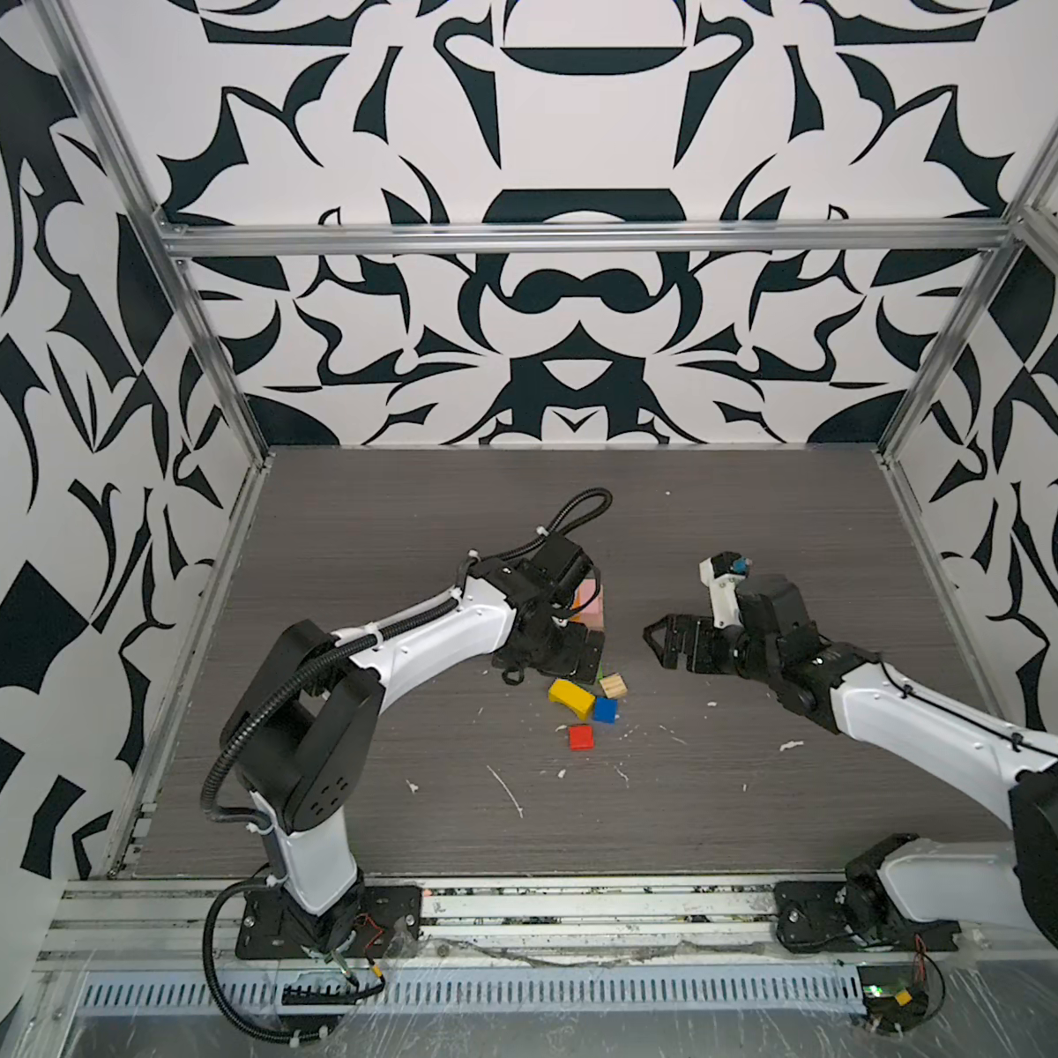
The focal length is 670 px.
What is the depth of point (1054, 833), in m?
0.423
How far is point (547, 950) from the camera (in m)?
0.747
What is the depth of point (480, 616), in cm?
60.0
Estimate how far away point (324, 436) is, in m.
1.260
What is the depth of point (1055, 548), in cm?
88.1
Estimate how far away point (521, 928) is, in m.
0.758
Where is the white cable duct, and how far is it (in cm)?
(728, 989), 71.5 cm
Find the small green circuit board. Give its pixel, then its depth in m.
(896, 998), 0.714 m
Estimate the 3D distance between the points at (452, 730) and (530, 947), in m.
0.273
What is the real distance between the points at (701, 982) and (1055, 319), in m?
0.934
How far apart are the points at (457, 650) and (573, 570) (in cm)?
19.0
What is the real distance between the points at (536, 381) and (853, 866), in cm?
83.5
